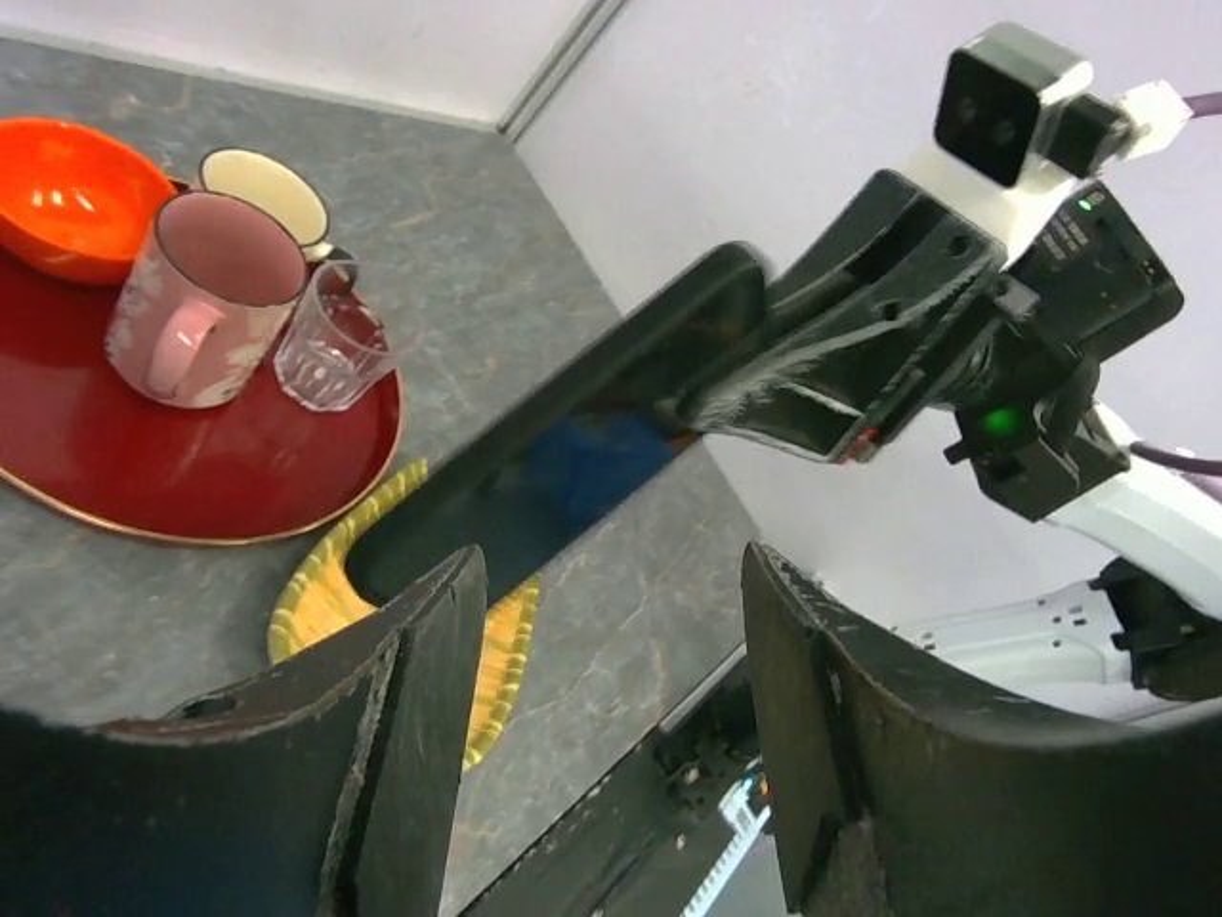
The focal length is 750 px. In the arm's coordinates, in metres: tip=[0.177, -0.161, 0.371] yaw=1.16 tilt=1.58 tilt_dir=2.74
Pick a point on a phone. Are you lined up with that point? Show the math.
Phone: pixel (573, 449)
Spot straight below the gripper: (160, 870)
Gap right in the image: about 0.018 m
Gap up in the image: about 0.068 m
Image right, in the arm's axes = (cos(yaw), sin(yaw)) = (cos(1.16), sin(1.16)) = (0.399, 0.917)
Image up, in the arm's axes = (-sin(yaw), cos(yaw)) = (-0.917, 0.399)
Move = gap right * image right + gap up * image up = 0.018 * (0.399, 0.917) + 0.068 * (-0.917, 0.399) = (-0.055, 0.044) m
Goal = tip + move = (0.177, -0.161) + (-0.055, 0.044) = (0.122, -0.117) m
Length of the move = sqrt((-0.055)^2 + 0.044^2) = 0.070 m
Lined up (within 0.02 m)? 0.070 >= 0.02, so no
